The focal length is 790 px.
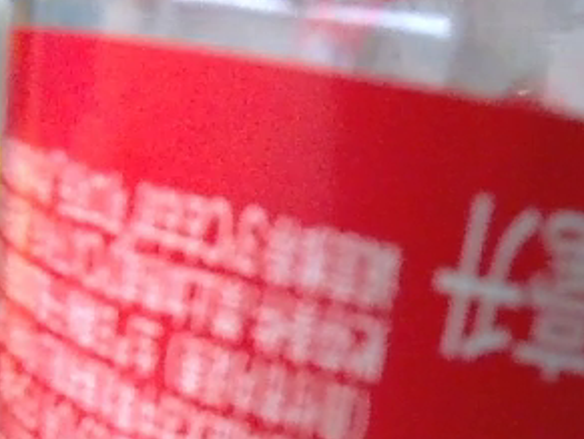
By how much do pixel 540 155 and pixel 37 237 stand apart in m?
0.032

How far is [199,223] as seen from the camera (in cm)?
4.5

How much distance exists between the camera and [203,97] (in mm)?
45

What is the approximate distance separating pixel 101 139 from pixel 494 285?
0.025 metres

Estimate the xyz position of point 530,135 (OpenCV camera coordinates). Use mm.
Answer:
(13, -4, 42)

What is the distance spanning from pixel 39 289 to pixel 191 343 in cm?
1.3

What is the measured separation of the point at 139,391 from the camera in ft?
0.150

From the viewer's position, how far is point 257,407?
4.3 cm

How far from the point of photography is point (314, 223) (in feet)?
0.141

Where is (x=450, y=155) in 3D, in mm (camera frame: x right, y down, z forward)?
(8, -3, 42)

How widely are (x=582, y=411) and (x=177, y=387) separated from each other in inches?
0.89

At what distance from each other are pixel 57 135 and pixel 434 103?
0.078 ft

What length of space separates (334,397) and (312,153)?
0.52 inches

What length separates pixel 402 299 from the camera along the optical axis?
42mm

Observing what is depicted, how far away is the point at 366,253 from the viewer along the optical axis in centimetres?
4.2

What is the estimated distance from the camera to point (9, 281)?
0.055 meters

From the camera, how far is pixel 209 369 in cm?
4.4

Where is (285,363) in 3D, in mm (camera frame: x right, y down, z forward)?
(0, 8, 43)
